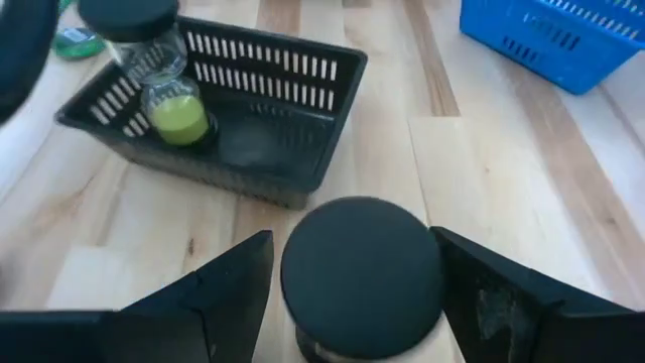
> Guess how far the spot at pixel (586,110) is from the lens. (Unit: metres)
0.264 m.
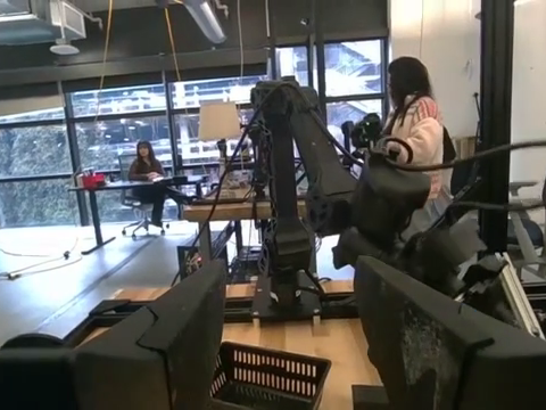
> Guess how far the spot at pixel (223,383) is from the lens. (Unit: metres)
0.495 m.
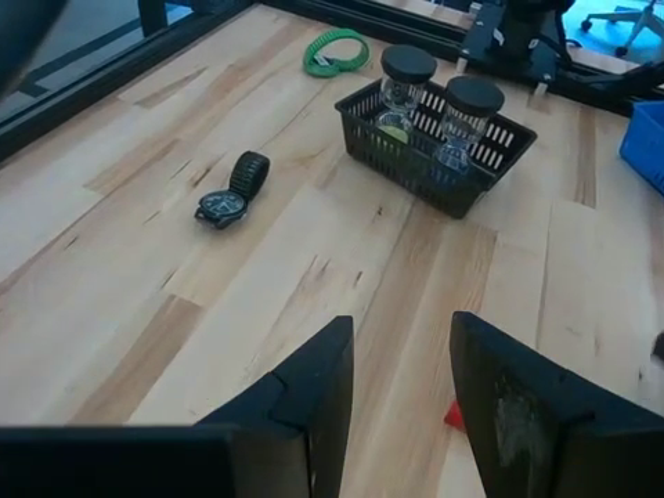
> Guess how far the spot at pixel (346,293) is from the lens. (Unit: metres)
0.329 m.
